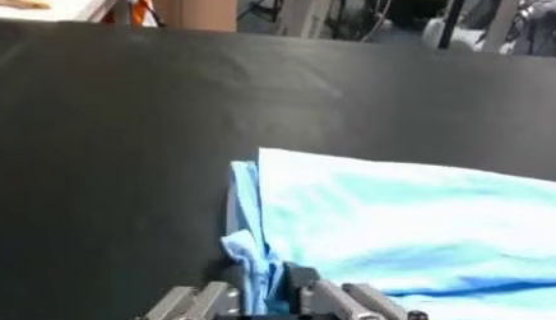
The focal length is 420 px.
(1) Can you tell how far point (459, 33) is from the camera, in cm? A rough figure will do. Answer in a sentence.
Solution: Point (459, 33) has a depth from the camera of 273 centimeters.
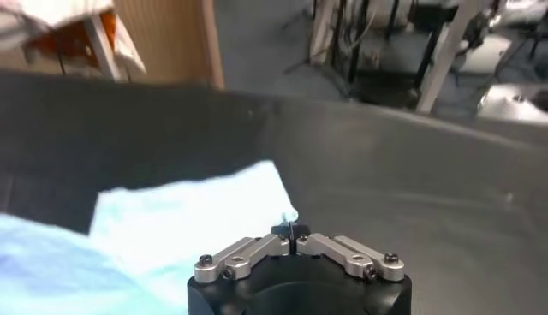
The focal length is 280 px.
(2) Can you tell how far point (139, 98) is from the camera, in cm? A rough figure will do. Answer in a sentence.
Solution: Point (139, 98) has a depth from the camera of 38 centimeters.
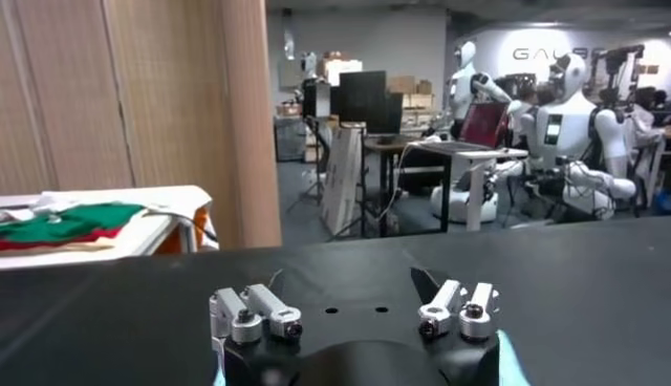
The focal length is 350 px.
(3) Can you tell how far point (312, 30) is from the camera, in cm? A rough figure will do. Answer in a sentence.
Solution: Point (312, 30) has a depth from the camera of 612 centimeters.
